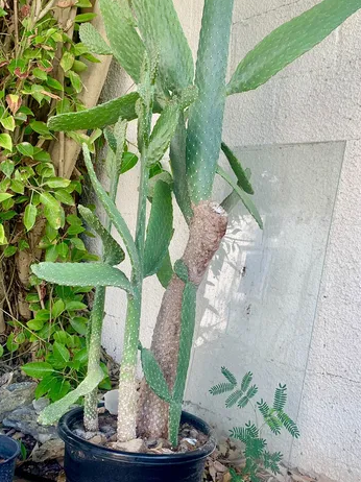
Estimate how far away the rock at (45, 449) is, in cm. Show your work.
Endpoints: (31, 452), (64, 452)
True size ≈ 10.0 cm
Size in the image = 64 - 31 = 33 px
Focal length ≈ 580 px
Distance from the camera = focal length * true size / size in the image = 580 * 10.0 / 33 = 175.8 cm
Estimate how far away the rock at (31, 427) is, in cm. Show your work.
Endpoints: (4, 415), (58, 437)
True size ≈ 19.1 cm
Size in the image = sqrt((58 - 4)^2 + (437 - 415)^2) = 58 px
Distance from the camera = focal length * true size / size in the image = 580 * 19.1 / 58 = 191.0 cm
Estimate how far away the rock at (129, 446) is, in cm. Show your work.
Endpoints: (111, 447), (144, 444)
True size ≈ 6.9 cm
Size in the image = sqrt((144 - 111)^2 + (447 - 444)^2) = 33 px
Distance from the camera = focal length * true size / size in the image = 580 * 6.9 / 33 = 121.3 cm
